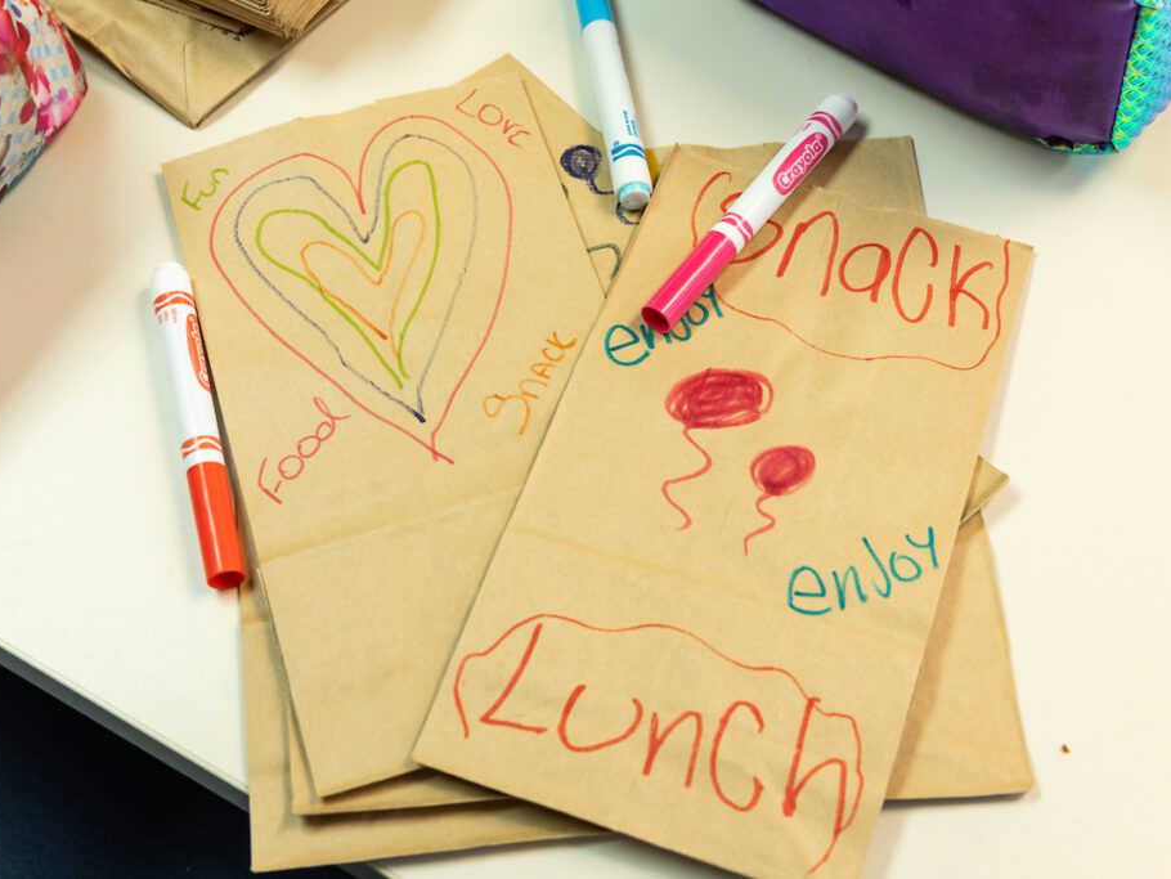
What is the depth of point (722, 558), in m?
0.462
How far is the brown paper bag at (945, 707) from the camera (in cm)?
43.5
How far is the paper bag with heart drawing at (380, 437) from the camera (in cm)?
52.1
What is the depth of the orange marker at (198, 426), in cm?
50.0
